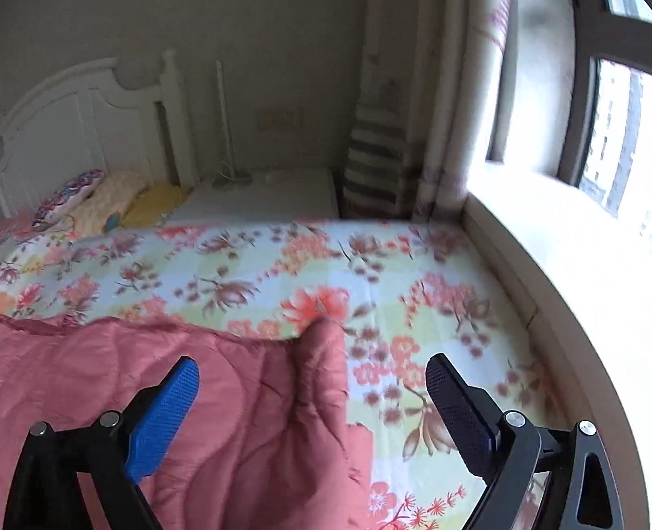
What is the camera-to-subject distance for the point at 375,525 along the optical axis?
0.139m

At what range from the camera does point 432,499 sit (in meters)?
0.152

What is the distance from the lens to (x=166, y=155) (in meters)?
0.974

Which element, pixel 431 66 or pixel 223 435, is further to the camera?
pixel 431 66

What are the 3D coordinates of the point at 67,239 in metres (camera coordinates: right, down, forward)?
(-0.561, -0.067, 0.443)

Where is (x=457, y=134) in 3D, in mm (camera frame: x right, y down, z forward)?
(197, -197, 372)

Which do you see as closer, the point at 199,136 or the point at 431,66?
the point at 431,66

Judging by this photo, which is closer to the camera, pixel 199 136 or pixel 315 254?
pixel 315 254

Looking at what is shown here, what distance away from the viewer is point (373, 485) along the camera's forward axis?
0.544ft

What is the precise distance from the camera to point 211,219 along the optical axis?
0.791m

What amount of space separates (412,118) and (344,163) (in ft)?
1.845

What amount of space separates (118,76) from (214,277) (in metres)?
1.118

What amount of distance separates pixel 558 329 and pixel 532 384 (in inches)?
2.56

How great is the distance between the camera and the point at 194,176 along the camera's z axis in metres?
1.039

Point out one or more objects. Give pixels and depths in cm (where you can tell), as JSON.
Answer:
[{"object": "curtain", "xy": [386, 111], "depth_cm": 68.1}, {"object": "window", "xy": [630, 135]}, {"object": "patterned pillow", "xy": [69, 196]}, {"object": "yellow blanket", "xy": [156, 203], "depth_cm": 90.8}, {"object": "flowered sheet", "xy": [405, 294], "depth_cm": 33.0}, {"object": "pink quilt", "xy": [133, 383]}]

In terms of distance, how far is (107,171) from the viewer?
95.1 cm

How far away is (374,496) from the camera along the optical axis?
0.517 ft

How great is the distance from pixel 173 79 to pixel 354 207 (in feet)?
2.665
